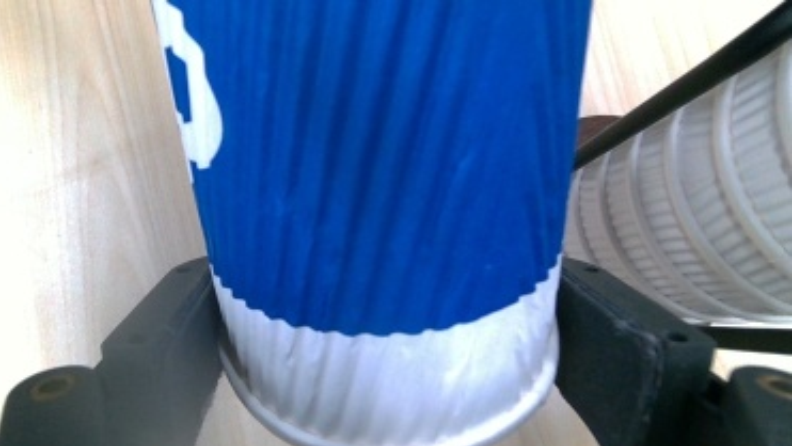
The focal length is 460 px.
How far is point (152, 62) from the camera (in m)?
0.21
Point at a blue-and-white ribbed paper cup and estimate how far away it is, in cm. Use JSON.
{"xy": [374, 116], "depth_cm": 5.2}
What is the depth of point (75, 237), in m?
0.20
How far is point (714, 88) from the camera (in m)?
0.11
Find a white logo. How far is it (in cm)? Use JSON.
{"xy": [201, 131], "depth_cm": 6.0}
